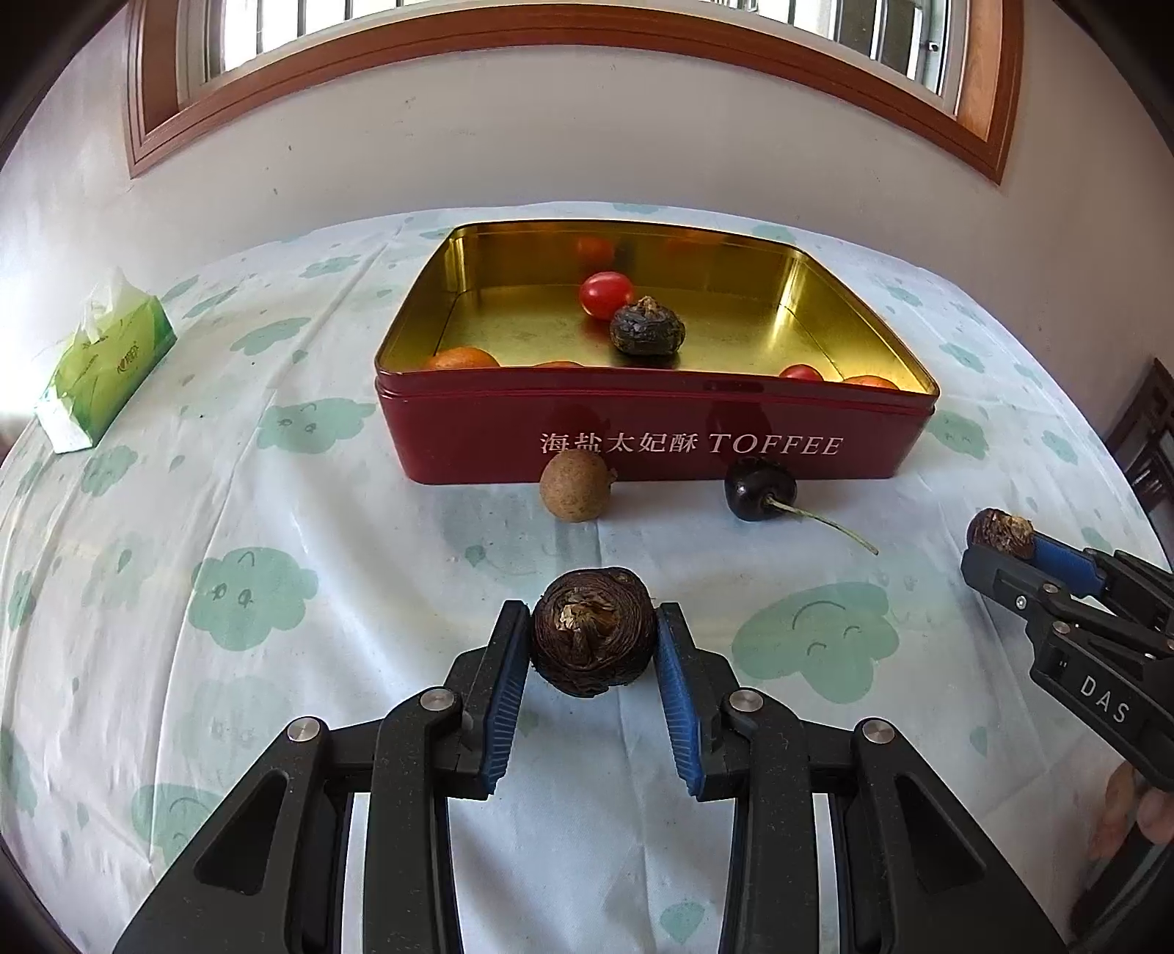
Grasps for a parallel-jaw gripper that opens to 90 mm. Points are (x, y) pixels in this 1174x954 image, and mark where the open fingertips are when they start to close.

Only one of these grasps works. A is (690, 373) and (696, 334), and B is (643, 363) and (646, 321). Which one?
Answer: B

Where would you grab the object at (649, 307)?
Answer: [[577, 341], [711, 342]]

